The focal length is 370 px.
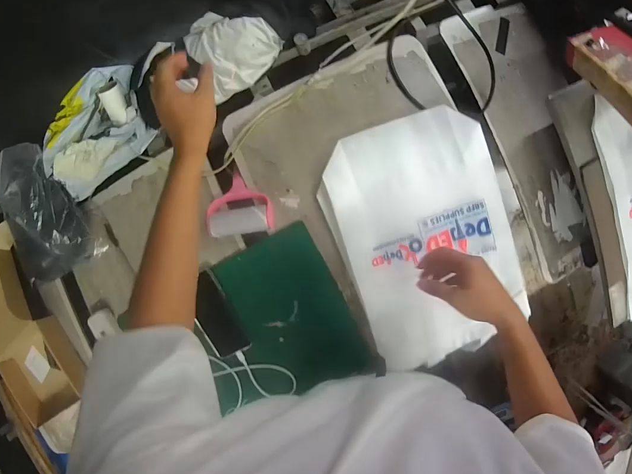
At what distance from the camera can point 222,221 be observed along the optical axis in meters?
0.65

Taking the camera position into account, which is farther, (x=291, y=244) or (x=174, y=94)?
(x=291, y=244)

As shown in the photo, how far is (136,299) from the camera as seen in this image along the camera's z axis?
16.28 inches

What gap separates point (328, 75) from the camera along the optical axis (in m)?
0.60

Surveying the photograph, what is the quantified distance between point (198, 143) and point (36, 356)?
0.75 meters

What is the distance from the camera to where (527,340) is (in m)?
0.38

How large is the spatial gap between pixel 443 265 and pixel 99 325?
653mm

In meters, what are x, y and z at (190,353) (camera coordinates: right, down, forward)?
(-0.123, 0.117, 0.339)

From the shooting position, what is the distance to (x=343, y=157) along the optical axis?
60.3cm

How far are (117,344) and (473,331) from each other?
567 millimetres

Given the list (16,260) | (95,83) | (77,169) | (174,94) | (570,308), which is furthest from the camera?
(570,308)

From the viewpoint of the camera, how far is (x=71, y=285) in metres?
0.69

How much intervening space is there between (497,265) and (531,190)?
0.521 ft

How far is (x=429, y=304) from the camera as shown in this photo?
620mm

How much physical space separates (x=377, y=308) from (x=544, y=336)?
1.11m

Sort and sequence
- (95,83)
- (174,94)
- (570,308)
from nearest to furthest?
(174,94) → (95,83) → (570,308)

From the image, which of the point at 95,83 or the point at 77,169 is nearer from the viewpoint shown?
the point at 95,83

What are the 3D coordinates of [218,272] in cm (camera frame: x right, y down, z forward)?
(-17.5, 6.5, 65.2)

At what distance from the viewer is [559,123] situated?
480 millimetres

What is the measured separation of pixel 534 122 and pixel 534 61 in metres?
0.13

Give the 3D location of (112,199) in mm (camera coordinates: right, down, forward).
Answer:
(-409, -72, 660)

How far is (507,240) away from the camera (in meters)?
0.59

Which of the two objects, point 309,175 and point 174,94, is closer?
point 174,94
